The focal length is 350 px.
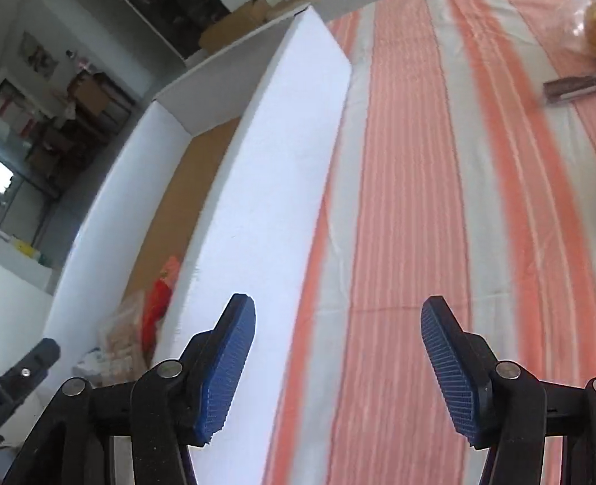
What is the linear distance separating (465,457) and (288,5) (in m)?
2.888

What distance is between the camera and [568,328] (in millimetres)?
137

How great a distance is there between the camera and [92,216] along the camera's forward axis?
411 millimetres

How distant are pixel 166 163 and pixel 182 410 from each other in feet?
1.624

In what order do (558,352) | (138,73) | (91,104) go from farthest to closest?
(138,73) → (91,104) → (558,352)

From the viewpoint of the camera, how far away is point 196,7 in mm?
2601

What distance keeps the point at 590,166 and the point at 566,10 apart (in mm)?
214

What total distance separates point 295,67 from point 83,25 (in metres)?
4.590

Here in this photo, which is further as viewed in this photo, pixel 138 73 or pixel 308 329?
pixel 138 73

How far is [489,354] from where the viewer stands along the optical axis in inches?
2.98

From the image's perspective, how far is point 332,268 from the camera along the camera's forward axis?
0.254m

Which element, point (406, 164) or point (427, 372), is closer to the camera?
point (427, 372)

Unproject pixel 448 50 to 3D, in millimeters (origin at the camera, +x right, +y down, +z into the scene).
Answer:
(152, -195, 289)

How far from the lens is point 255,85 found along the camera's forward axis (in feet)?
1.341

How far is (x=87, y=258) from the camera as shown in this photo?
15.85 inches

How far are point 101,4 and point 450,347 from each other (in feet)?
16.487

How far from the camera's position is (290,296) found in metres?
0.250

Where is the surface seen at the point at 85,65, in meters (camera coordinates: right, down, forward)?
(-2.783, -2.132, 3.371)

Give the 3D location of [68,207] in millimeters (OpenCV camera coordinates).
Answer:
(-2858, -360, 3570)

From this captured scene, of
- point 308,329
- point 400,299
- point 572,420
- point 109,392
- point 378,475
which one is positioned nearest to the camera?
point 572,420

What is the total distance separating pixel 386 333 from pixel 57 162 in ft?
16.758

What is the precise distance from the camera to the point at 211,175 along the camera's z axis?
43.5cm

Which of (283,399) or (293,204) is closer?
(283,399)
